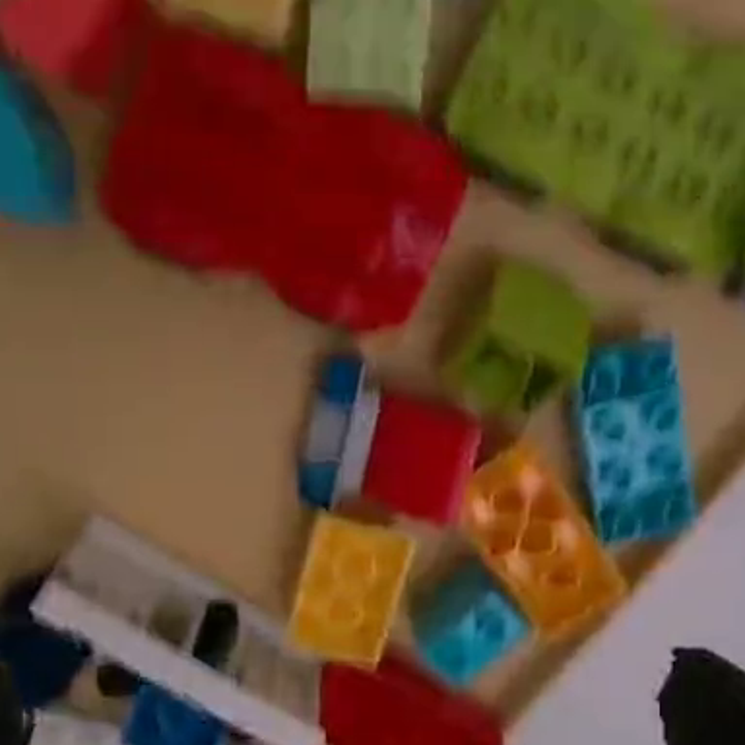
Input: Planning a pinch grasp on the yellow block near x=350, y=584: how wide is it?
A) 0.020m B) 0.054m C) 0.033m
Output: C) 0.033m
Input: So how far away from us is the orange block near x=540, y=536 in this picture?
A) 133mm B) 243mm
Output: B) 243mm
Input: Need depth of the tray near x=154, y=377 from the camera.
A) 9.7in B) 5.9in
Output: A) 9.7in
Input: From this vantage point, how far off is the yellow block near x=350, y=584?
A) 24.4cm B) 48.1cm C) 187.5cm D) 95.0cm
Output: A) 24.4cm
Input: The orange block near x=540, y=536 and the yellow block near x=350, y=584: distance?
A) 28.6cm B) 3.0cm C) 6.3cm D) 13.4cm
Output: C) 6.3cm
